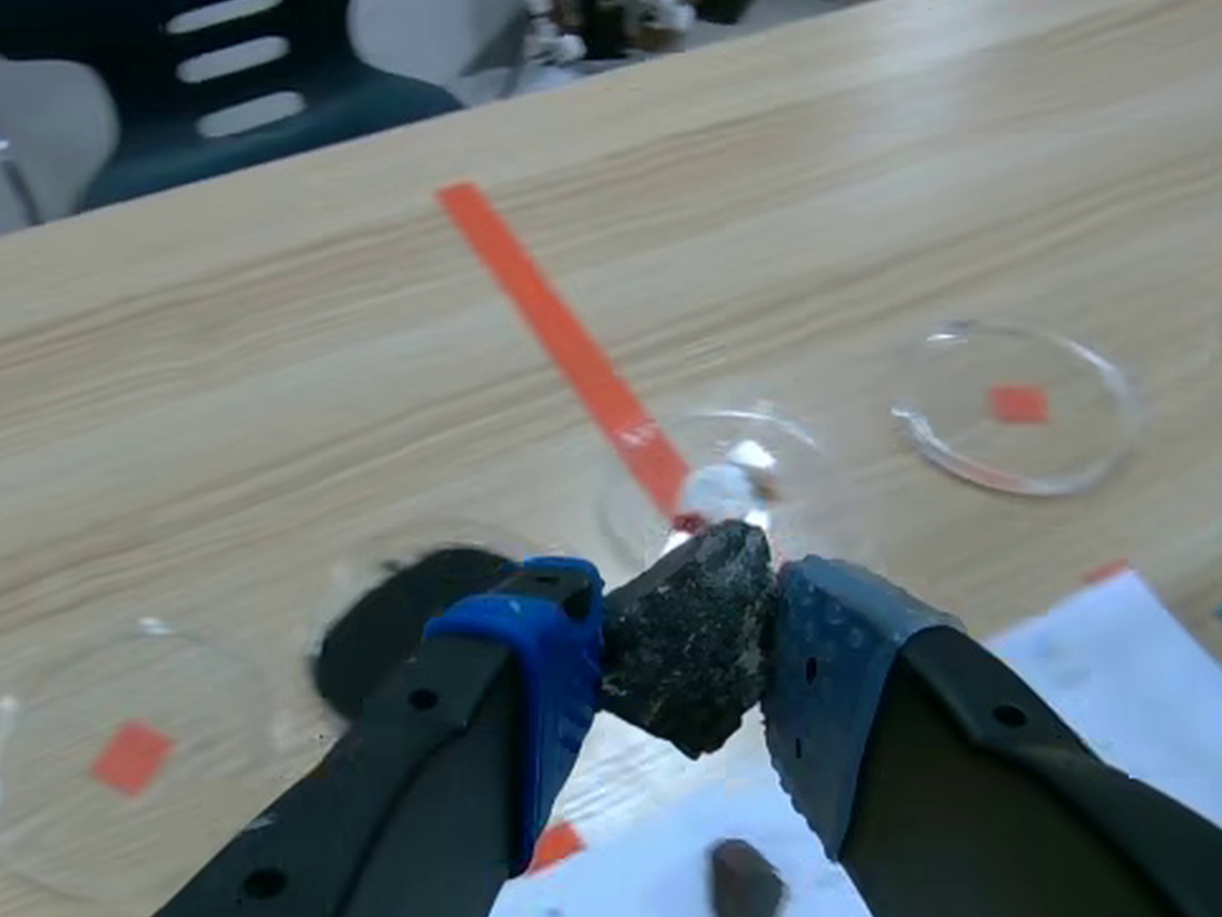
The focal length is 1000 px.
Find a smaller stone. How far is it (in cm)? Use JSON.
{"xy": [744, 888], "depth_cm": 25.8}
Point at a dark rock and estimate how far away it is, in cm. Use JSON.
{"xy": [686, 636], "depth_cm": 14.8}
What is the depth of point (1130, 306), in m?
0.420
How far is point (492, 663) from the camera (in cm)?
11.1
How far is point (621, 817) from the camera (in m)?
0.290
